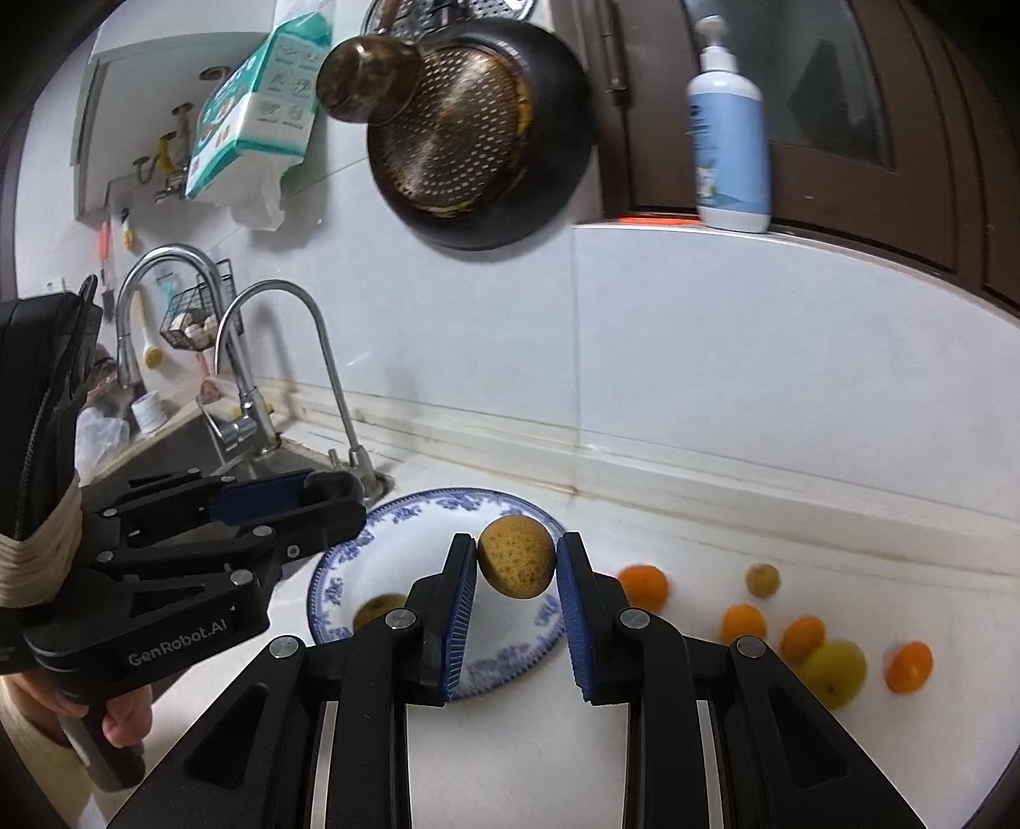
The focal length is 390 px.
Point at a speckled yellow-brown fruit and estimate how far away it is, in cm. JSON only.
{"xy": [515, 545], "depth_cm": 11.5}
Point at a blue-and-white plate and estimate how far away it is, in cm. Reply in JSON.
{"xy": [401, 545], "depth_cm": 32.4}
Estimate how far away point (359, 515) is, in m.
0.154
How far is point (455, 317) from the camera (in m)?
0.364
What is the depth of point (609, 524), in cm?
33.4
